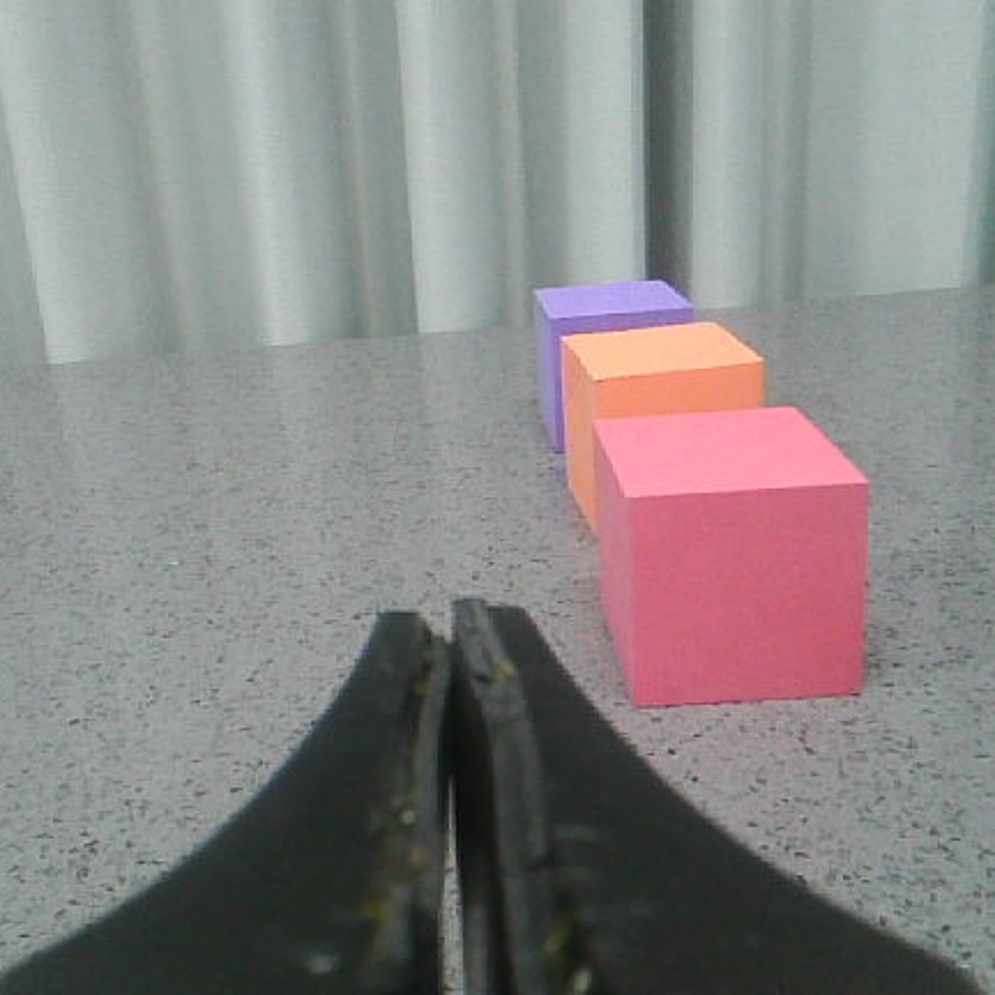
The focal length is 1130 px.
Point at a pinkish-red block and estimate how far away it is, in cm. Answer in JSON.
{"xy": [733, 512], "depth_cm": 28.2}
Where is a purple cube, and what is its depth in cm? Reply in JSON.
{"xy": [632, 305], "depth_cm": 48.0}
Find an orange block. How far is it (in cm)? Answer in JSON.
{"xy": [657, 369], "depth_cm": 38.1}
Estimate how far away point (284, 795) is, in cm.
8.2
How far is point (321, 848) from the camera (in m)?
0.07
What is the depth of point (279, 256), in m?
0.70
